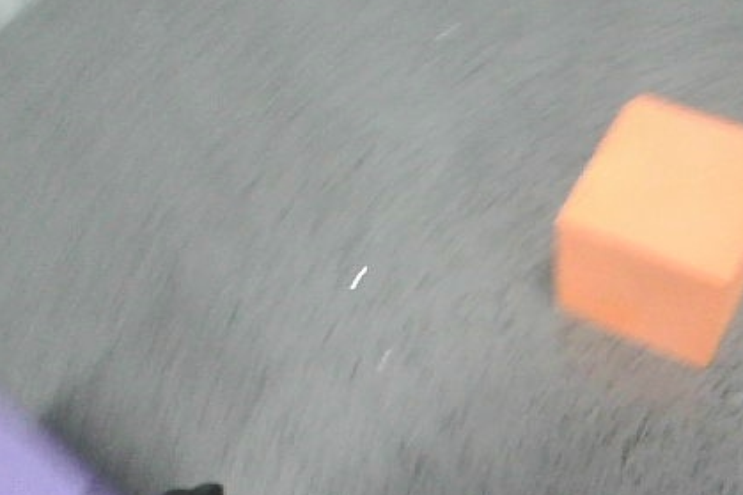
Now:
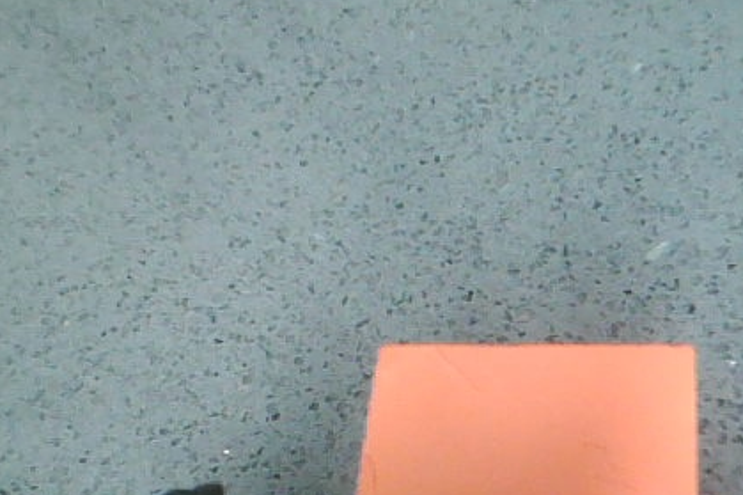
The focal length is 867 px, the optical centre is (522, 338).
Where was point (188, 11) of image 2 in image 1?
out of view
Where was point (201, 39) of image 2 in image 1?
out of view
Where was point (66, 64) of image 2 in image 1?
out of view
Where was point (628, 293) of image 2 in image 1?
out of view
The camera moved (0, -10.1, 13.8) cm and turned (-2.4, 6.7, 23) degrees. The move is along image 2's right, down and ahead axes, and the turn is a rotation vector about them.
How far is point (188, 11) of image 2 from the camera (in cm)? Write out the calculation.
In image 1: out of view, so can't triangulate
Depth by eye ~ 30.0 cm
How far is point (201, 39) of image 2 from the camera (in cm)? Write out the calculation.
In image 1: out of view, so can't triangulate
Depth by eye ~ 29.4 cm
